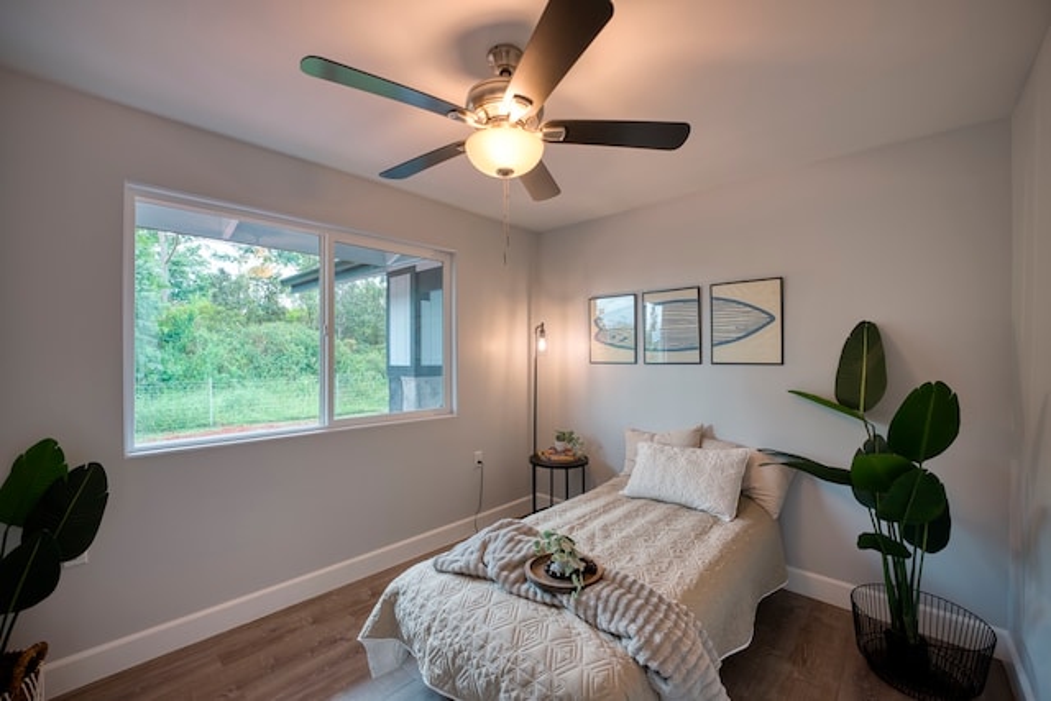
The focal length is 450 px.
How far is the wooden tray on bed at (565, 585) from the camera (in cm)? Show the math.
Edges: (524, 571), (602, 577)
Physical span ≈ 29.5 cm
Span in pixels = √((602 − 524)² + (577 − 571)²) = 78 px
Distance from the camera = focal length × physical span / span in pixels = 450 × 29.5 / 78 = 170.2 cm
